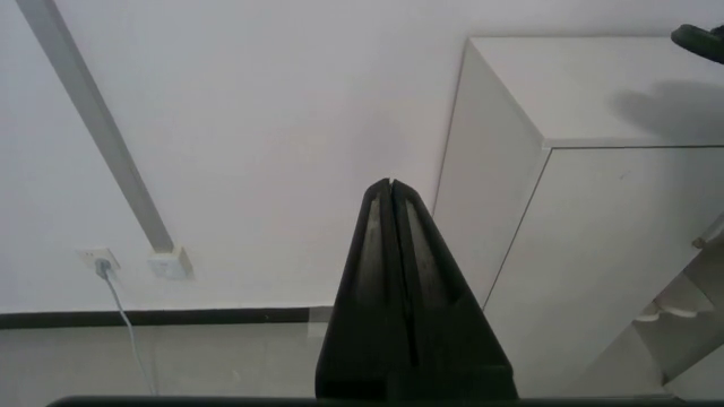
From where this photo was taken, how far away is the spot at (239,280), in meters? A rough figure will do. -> 0.92 m.
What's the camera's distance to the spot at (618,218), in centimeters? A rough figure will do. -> Looks like 41 cm.
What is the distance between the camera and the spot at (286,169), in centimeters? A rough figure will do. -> Its depth is about 69 cm.
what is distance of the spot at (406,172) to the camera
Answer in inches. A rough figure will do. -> 28 in.
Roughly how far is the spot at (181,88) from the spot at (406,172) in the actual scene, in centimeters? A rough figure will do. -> 41 cm
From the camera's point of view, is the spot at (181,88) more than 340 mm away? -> yes
